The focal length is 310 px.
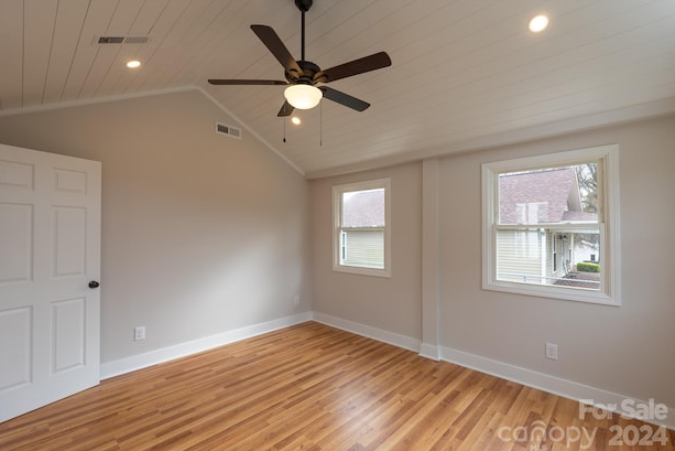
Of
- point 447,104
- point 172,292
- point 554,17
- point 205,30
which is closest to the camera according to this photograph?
point 554,17

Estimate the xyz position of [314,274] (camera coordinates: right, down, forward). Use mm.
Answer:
(-389, 822, 5179)

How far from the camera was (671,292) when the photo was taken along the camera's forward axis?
7.68 feet

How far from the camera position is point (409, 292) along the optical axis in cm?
395

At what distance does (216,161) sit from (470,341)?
3748 mm

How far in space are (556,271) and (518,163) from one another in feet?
3.66

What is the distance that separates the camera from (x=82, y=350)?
2818 mm

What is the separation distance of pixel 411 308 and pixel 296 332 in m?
1.73

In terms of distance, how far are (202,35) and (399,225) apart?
291 cm

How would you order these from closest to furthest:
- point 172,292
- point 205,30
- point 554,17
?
point 554,17 < point 205,30 < point 172,292

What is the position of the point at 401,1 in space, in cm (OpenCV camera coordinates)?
(43, -149, 205)

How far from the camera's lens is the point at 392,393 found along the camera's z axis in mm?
2808

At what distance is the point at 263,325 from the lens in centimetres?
446

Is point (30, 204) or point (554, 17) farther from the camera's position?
point (30, 204)

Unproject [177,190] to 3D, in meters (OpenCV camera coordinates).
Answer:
(-1.88, -0.41, 3.63)

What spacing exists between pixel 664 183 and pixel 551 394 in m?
2.01

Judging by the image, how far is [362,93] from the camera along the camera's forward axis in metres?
3.01

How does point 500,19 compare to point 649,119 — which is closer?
point 500,19

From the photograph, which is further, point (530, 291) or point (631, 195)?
point (530, 291)

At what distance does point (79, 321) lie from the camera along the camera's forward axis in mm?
2798

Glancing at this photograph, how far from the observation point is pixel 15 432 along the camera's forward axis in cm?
223

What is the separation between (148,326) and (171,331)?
0.86 ft

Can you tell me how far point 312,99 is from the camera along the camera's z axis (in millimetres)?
1937
